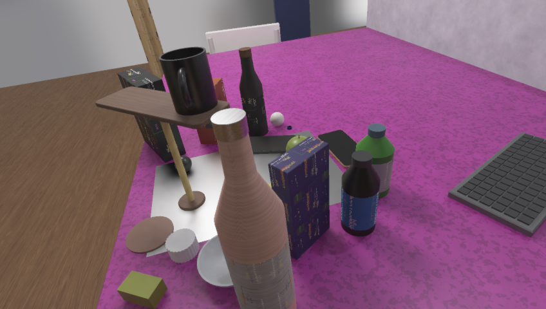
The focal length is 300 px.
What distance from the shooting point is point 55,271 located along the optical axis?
147.1cm

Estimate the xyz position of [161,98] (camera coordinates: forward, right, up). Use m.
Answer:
(0.516, -0.192, 0.097)

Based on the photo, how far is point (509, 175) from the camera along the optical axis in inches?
22.21

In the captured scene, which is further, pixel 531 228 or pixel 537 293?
pixel 531 228

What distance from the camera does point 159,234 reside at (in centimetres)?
55.6

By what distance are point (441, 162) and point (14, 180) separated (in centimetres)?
277.5

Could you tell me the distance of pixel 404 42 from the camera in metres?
1.414

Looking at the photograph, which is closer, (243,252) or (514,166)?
(243,252)

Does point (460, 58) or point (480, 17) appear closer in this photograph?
point (480, 17)

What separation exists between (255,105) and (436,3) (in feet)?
3.080

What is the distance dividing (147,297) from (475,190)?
57.6 cm

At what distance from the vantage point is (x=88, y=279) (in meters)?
1.415

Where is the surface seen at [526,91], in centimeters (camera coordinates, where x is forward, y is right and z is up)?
(86.9, 73.6, 18.2)

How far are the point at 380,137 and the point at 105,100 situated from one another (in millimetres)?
494

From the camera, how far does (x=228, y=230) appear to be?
0.291 m

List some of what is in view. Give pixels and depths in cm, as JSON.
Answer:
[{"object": "phone", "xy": [340, 146], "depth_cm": 72.5}, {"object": "bottle", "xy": [250, 221], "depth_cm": 28.4}, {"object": "coaster", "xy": [149, 234], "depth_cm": 55.8}]

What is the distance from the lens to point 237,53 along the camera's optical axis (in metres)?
1.588

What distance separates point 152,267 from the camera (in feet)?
1.644
